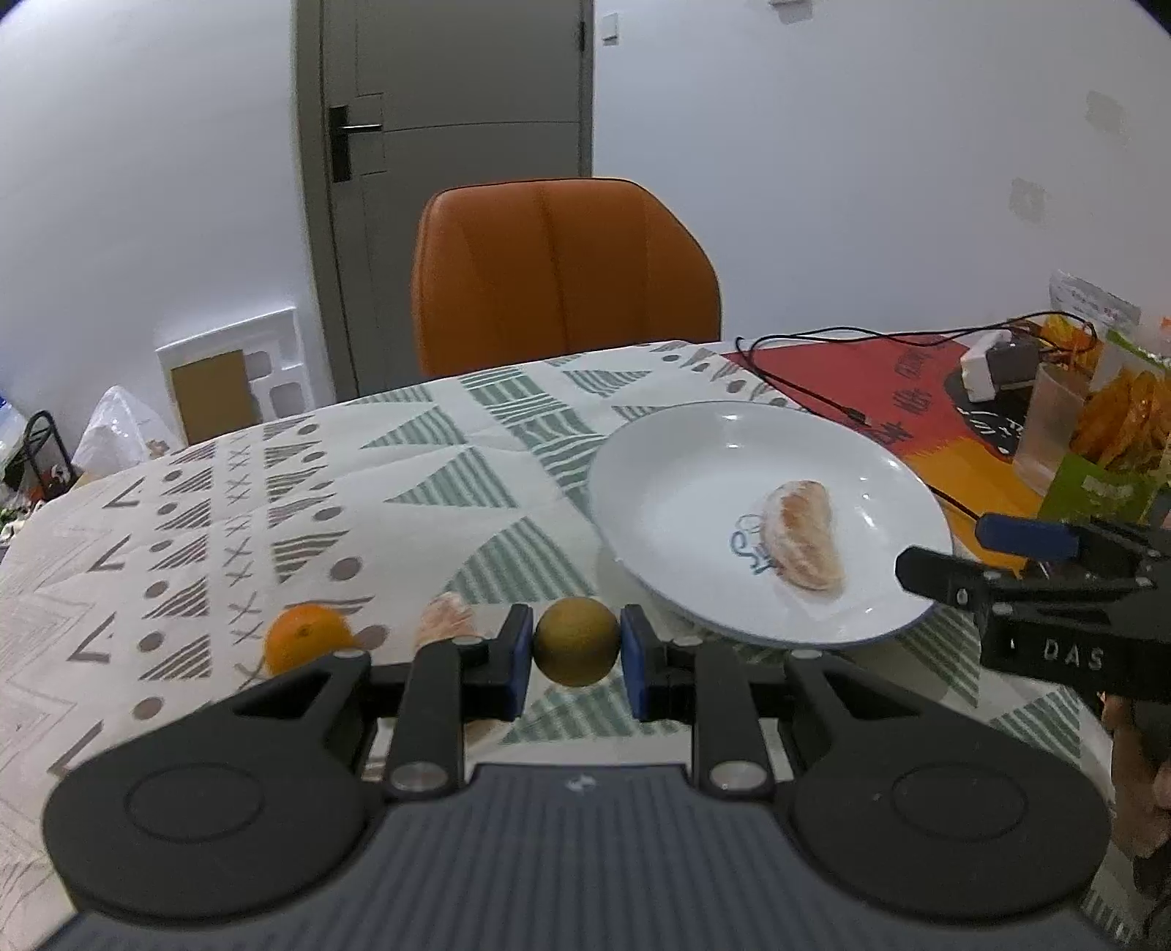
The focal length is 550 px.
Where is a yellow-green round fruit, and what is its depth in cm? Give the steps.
Position in the image: (575, 641)
Edge pixels: (576, 598), (576, 687)
Apparent size = 687 - 598 = 89 px
Actual size ≈ 2.3 cm
Depth = focal length × actual size / apparent size = 550 × 2.3 / 89 = 14.2 cm
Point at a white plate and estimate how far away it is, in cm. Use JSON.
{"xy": [681, 483], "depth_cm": 32.5}
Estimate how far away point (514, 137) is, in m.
1.363
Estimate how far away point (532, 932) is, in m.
0.037
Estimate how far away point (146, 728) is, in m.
0.173
